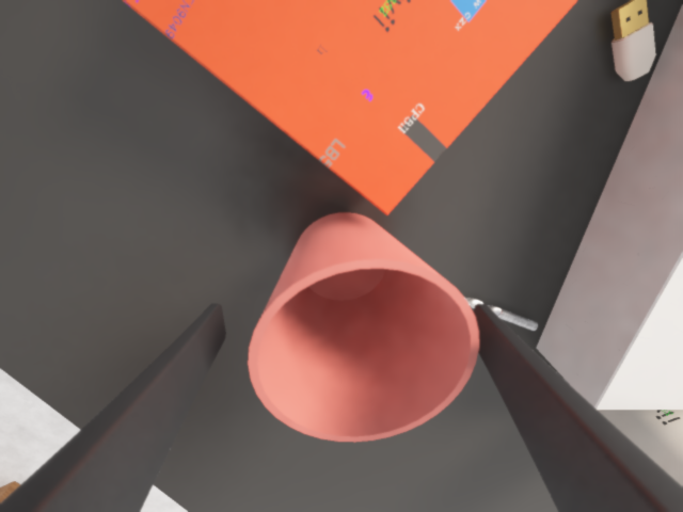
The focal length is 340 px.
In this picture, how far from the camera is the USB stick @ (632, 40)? Around 151 mm.
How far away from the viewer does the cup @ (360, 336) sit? Somewhere near 176 mm.
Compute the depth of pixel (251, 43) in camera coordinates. Its depth is about 113 mm.
